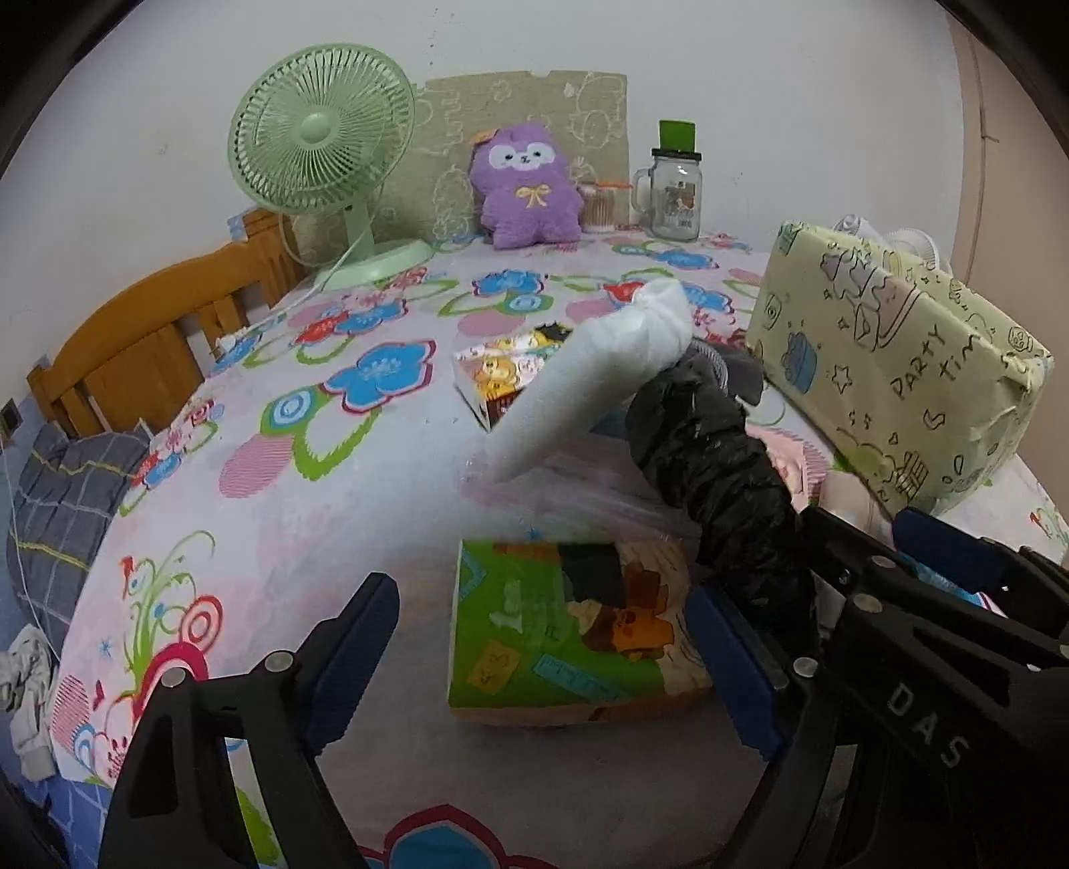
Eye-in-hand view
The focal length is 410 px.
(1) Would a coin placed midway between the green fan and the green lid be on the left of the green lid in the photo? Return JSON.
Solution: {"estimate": "yes"}
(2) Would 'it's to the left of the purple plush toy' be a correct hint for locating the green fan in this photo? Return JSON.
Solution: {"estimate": "yes"}
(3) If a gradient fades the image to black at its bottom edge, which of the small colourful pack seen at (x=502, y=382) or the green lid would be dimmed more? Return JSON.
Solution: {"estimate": "the small colourful pack"}
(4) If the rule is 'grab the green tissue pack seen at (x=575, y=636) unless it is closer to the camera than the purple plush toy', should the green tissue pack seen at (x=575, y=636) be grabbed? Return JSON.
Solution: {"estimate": "no"}
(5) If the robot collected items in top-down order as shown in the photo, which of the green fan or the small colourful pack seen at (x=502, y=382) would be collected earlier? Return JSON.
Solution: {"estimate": "the green fan"}
